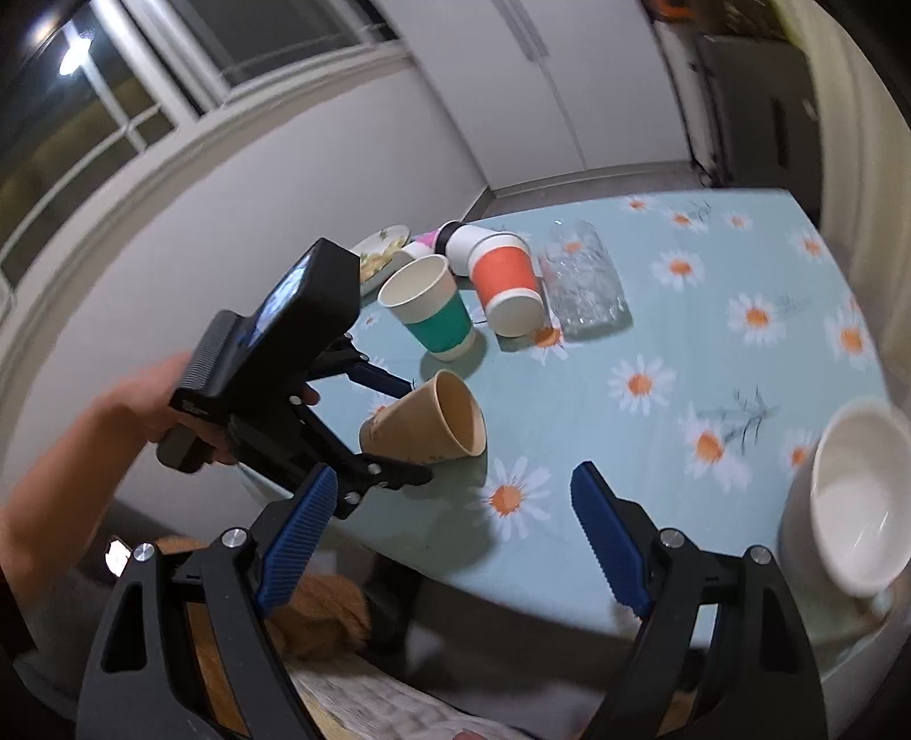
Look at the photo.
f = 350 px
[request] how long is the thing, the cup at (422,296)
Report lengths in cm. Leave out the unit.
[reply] 10.7
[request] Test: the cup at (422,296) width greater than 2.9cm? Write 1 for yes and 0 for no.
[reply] 1
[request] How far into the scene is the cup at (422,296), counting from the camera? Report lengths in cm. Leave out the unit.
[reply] 30.1
